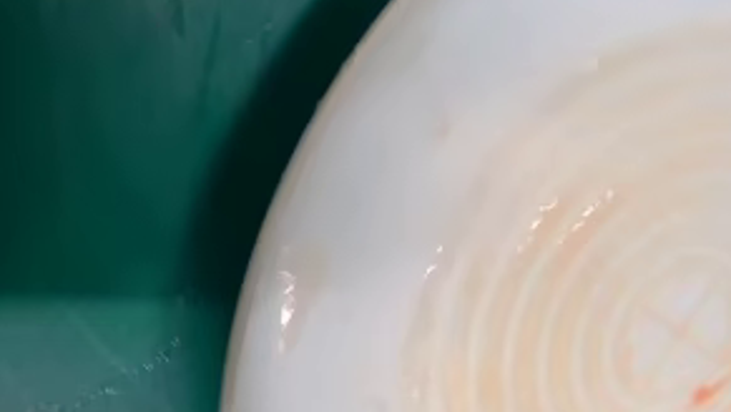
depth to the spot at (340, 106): 12 centimetres.
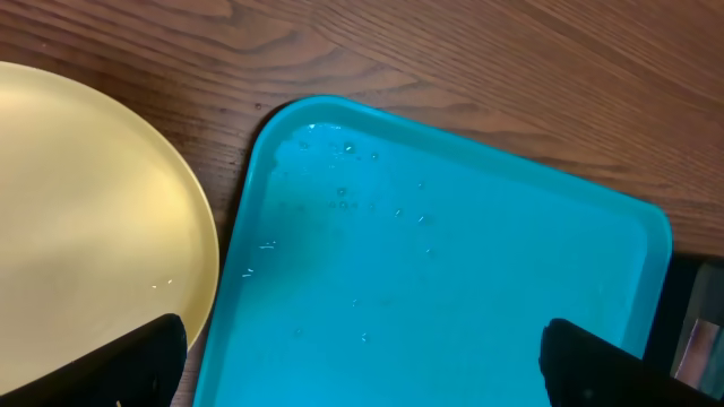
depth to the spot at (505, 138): 30 centimetres.
